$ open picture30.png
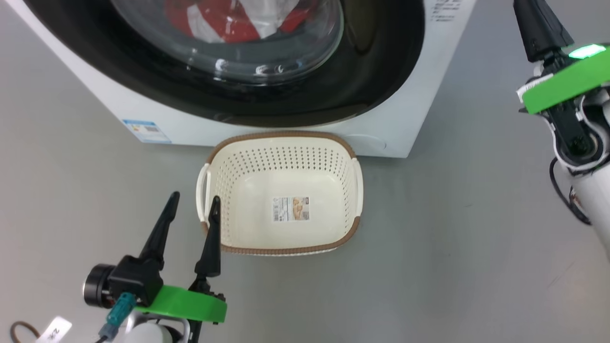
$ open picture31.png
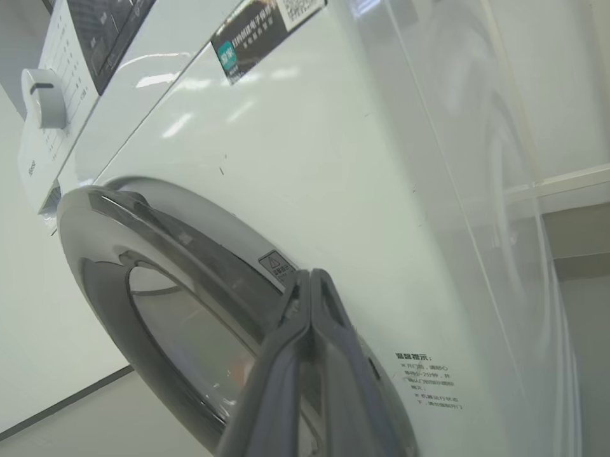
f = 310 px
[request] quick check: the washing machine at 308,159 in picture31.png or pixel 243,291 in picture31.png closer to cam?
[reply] the washing machine at 308,159 in picture31.png
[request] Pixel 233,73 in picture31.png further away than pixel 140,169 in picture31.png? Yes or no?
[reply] no
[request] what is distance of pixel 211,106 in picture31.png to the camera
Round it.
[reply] 18 centimeters
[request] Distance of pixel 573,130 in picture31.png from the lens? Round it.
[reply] 71 centimeters
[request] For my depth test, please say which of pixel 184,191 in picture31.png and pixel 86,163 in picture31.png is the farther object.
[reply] pixel 86,163 in picture31.png
